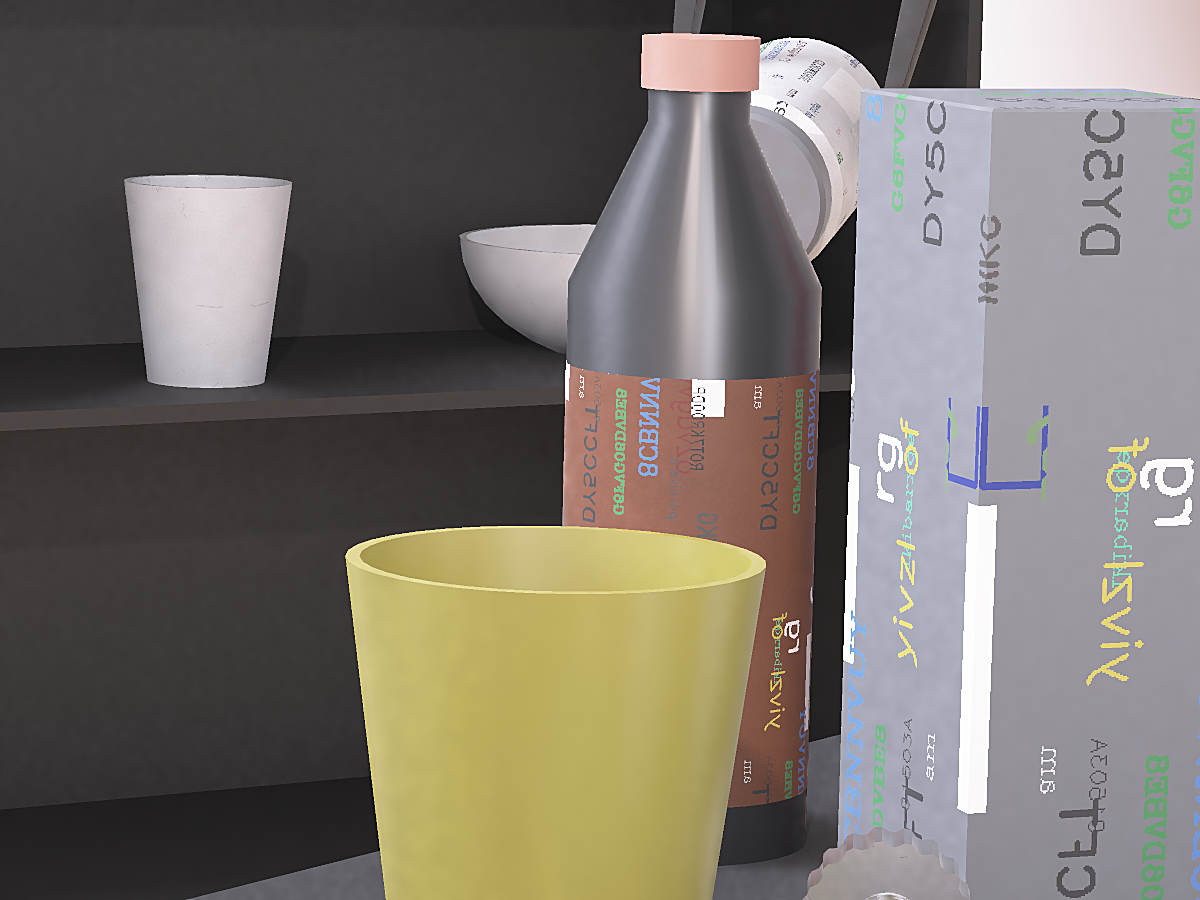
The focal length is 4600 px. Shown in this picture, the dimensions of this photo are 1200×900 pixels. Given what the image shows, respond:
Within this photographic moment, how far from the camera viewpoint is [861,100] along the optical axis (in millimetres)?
1113

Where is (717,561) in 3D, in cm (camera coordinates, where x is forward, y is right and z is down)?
(101.7, 2.6, 2.5)

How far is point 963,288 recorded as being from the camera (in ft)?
3.48

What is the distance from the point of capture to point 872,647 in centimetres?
111.5

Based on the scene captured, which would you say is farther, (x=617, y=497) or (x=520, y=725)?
(x=617, y=497)

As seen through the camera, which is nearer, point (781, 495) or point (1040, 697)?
point (1040, 697)

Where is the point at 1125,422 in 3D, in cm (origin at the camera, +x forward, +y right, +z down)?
(106.8, 12.2, -0.6)

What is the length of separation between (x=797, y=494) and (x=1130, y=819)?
0.441 ft

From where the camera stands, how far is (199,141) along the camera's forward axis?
2082 millimetres

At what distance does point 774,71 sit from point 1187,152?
33.83 inches

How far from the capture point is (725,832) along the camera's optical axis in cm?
116.5

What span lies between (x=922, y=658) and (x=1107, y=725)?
0.05 meters

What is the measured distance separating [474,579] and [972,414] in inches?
4.84

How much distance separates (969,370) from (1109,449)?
0.04 meters

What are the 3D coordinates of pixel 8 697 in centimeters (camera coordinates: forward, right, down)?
(207.2, -26.6, 11.1)

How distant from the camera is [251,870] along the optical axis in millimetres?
1970

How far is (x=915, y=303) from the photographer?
108.7 centimetres

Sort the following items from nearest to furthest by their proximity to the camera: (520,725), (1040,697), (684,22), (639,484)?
1. (520,725)
2. (1040,697)
3. (639,484)
4. (684,22)

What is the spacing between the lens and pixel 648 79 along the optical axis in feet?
3.81

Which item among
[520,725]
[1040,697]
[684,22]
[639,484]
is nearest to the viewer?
[520,725]

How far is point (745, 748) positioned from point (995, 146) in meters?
0.19

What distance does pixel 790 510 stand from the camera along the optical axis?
3.818ft

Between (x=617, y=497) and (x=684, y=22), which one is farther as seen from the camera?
(x=684, y=22)
